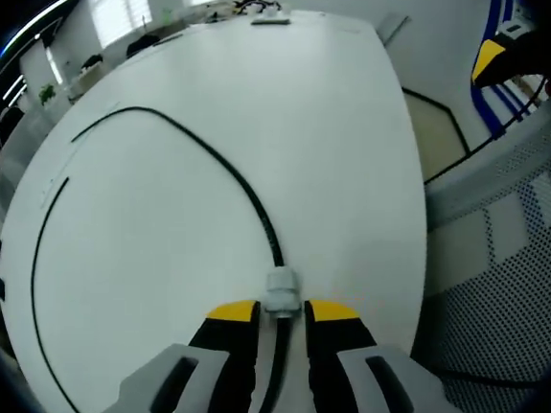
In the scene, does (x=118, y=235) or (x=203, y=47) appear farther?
(x=203, y=47)

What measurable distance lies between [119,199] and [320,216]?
8.12 inches

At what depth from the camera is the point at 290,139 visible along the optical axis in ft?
0.65

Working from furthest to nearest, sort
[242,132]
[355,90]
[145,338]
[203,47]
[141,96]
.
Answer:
[203,47] → [141,96] → [355,90] → [242,132] → [145,338]

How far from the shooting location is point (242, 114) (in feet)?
0.73

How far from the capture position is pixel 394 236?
14.1 cm

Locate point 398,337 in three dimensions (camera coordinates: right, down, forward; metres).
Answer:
(0.086, 0.093, 0.102)

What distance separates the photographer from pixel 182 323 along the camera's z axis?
116 mm

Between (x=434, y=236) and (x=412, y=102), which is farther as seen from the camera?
(x=412, y=102)

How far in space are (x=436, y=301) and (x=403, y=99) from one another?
0.978ft

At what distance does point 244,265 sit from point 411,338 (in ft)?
0.45

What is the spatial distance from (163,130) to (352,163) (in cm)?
23.0

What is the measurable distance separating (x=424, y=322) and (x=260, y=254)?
0.14 meters

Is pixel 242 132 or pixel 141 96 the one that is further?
pixel 141 96

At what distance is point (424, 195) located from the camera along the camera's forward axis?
15.8 cm

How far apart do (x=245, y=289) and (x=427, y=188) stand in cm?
19.6

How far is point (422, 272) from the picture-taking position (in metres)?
0.12

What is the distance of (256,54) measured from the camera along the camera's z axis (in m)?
0.35

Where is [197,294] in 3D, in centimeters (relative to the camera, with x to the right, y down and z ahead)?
(-5.6, 6.2, 12.7)

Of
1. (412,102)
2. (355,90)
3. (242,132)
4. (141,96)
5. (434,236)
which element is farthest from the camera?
(412,102)

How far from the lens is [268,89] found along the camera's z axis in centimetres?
25.3

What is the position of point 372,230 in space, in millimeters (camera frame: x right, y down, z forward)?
(75, 19, 145)

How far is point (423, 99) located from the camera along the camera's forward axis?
1.65m
